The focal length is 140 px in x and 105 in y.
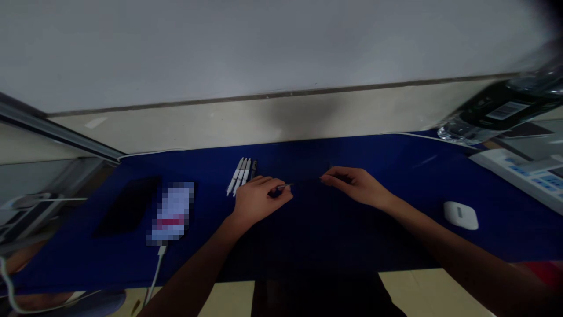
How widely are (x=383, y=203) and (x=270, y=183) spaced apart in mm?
199

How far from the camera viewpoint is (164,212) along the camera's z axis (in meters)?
0.343

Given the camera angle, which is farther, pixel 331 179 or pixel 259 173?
pixel 259 173

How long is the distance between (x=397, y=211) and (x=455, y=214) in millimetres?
147

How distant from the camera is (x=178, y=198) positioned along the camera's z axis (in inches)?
13.83

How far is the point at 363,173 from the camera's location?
253mm

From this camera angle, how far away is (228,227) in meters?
0.233

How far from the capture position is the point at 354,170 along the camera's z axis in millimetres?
257

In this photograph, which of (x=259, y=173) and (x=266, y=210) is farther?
(x=259, y=173)

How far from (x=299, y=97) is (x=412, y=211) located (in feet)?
1.167

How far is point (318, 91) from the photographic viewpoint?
0.306 metres

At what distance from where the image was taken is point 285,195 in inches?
9.96

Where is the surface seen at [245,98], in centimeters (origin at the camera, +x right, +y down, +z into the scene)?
(-9.4, -17.6, 31.2)

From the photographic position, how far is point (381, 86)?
302 millimetres

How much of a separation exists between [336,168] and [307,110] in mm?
200

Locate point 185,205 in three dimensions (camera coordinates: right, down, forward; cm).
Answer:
(-26.5, 16.6, 35.8)

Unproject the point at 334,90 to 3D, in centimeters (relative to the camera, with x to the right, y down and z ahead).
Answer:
(10.2, -19.3, 30.3)

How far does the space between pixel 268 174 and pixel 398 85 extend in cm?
40.5

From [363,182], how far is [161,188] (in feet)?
1.505

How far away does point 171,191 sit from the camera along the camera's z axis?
1.135ft
